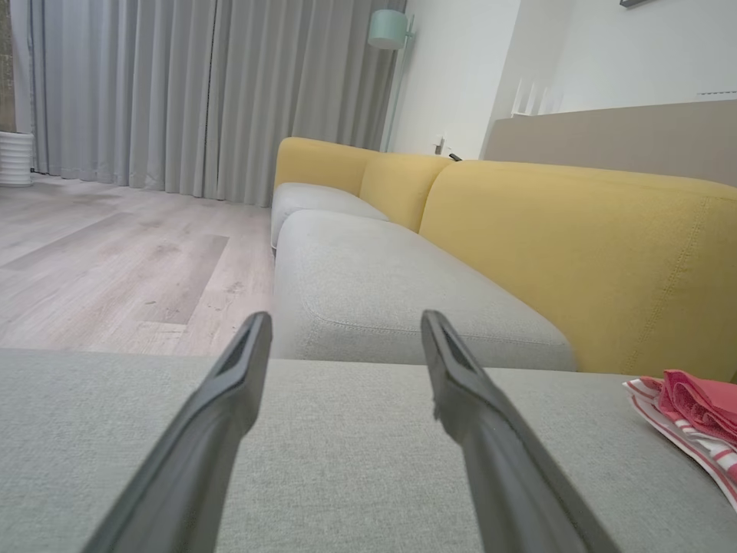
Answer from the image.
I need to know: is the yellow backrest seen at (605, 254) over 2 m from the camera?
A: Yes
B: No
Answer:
B
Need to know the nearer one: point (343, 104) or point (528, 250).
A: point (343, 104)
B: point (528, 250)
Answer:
B
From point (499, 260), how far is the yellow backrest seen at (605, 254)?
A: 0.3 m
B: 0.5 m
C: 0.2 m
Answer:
A
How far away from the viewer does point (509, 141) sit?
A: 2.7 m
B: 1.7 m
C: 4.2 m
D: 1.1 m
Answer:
B
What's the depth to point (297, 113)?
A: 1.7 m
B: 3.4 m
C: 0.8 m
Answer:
B
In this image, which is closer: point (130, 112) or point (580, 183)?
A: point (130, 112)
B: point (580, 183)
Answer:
B
